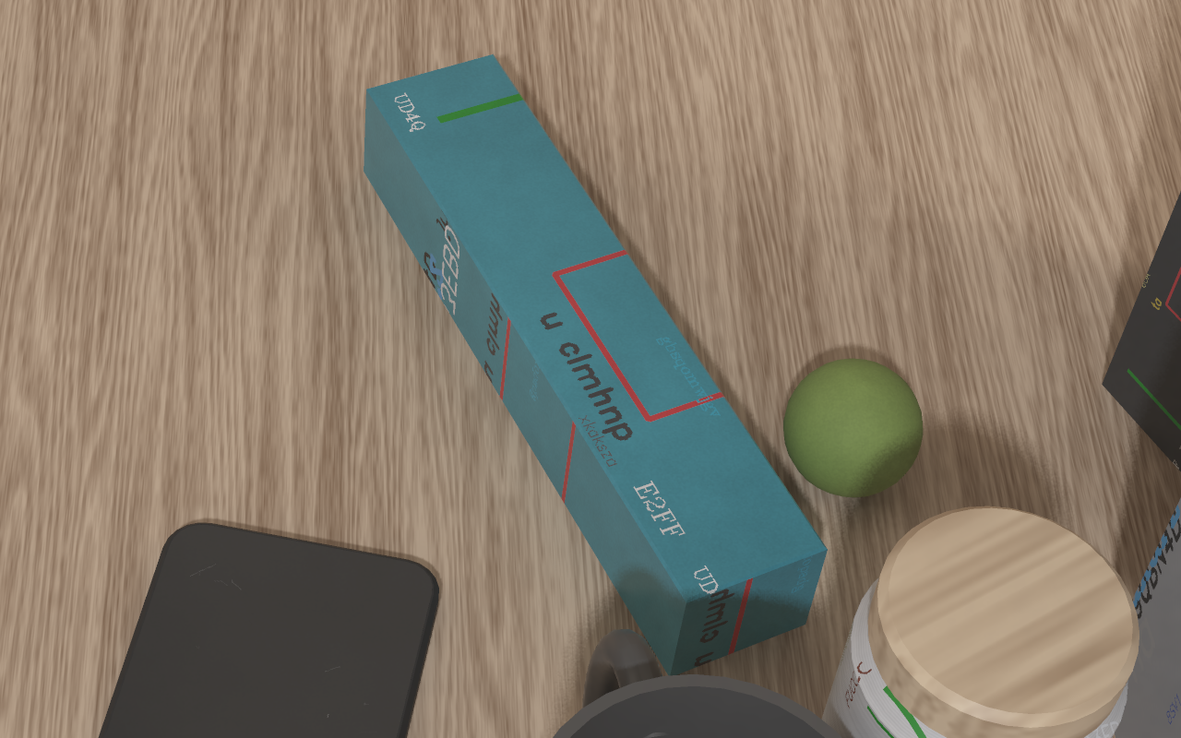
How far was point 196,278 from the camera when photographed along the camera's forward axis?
72.3 cm

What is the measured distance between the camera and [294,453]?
0.684 metres

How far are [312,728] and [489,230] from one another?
16.0 cm

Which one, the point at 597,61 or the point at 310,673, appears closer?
the point at 310,673

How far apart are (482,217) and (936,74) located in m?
0.197

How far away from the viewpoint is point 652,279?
74.0 centimetres

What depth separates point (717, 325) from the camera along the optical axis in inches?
28.77

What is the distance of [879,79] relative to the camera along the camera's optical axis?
0.809 metres

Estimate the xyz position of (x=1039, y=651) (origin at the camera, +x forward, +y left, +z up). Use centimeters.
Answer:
(49.6, -9.3, -5.9)

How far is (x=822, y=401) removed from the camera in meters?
0.669

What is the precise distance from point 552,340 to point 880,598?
0.191 m

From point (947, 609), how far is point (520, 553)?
0.193 meters

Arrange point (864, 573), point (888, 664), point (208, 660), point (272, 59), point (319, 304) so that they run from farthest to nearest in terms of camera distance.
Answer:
point (272, 59) → point (319, 304) → point (864, 573) → point (208, 660) → point (888, 664)

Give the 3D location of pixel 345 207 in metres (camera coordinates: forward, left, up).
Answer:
(0.747, 0.077, 0.051)

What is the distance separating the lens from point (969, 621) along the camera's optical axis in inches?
19.66

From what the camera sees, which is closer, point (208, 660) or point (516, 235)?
point (208, 660)

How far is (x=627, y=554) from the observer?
647 millimetres
